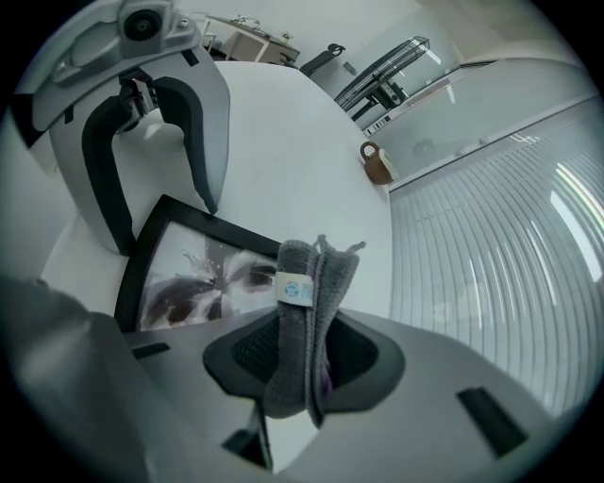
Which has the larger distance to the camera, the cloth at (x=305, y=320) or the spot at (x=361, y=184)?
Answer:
spot at (x=361, y=184)
